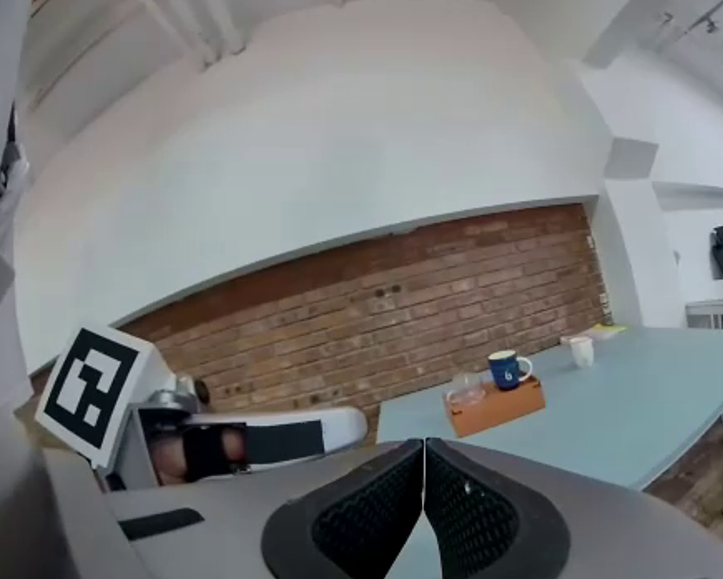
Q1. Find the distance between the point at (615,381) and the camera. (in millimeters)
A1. 413 millimeters

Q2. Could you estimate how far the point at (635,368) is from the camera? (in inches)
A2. 16.3 inches

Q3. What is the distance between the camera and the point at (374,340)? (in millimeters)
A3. 1010 millimeters

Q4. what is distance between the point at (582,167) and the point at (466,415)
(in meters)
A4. 1.245 meters

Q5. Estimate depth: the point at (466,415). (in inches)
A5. 19.8 inches

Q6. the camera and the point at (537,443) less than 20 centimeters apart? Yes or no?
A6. no

